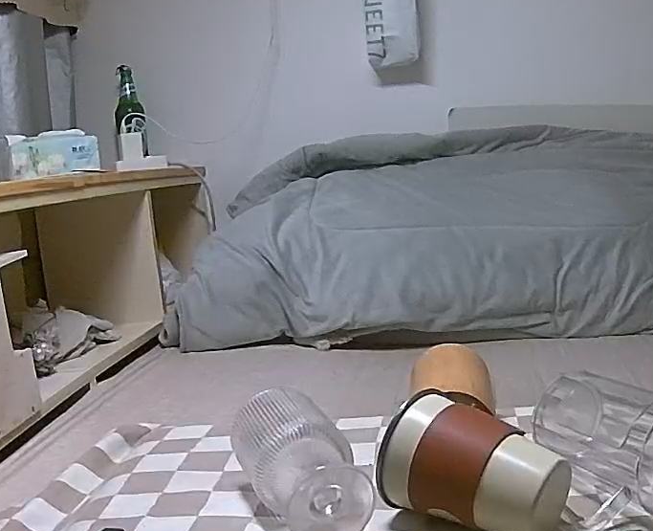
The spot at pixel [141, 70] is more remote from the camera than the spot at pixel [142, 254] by 0.3 meters.
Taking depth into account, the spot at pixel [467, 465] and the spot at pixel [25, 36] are 1.4 meters apart.
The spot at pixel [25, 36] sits 1.4 meters from the camera.
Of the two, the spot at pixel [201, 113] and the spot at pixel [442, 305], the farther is the spot at pixel [201, 113].
